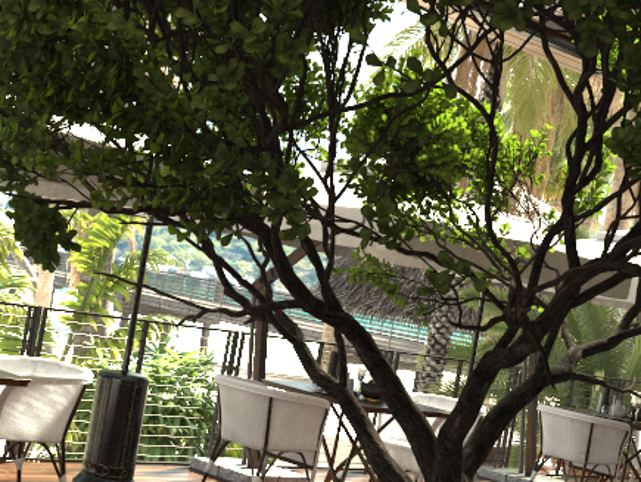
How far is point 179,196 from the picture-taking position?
1.99 m

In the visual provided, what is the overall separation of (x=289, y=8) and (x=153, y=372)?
44.4 feet

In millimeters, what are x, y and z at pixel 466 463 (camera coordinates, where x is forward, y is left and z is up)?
(3010, -327, -505)

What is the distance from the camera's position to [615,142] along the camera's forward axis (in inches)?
67.7

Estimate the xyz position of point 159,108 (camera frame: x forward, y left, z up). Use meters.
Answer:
(1.90, 0.24, 0.19)

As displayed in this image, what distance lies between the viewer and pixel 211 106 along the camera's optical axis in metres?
1.87

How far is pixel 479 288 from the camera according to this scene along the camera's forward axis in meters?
1.84

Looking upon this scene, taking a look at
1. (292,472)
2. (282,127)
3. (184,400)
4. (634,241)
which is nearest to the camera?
(634,241)

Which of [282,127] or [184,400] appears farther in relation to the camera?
[184,400]

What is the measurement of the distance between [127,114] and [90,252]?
1278cm

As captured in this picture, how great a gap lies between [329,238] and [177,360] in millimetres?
12167

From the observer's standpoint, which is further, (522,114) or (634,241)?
(522,114)

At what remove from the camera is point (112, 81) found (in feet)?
6.29

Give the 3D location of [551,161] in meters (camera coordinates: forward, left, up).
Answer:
(50.74, -8.66, 3.00)

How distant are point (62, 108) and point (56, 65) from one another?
0.23 feet

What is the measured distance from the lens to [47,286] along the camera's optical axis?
1233 inches

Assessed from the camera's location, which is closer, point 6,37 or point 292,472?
point 6,37

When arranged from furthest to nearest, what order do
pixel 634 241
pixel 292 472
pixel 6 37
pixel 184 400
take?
1. pixel 184 400
2. pixel 292 472
3. pixel 6 37
4. pixel 634 241

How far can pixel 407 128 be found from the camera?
4004 millimetres

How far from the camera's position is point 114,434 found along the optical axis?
7437 mm

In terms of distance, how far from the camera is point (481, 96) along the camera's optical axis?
63.3ft

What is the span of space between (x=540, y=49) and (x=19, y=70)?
600 cm

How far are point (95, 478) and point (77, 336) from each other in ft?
28.3
